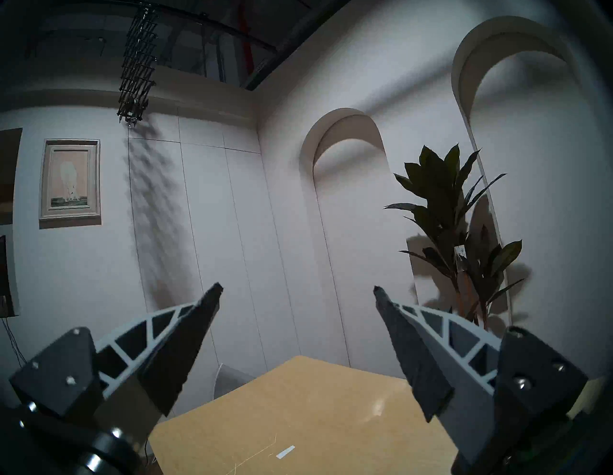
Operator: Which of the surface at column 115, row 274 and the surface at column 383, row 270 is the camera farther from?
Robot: surface at column 383, row 270
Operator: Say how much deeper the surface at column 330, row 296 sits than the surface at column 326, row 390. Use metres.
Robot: 1.39
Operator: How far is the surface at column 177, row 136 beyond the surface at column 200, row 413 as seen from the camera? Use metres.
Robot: 1.18
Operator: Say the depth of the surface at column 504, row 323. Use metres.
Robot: 1.04
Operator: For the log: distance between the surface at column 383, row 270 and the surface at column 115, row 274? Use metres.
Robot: 1.84
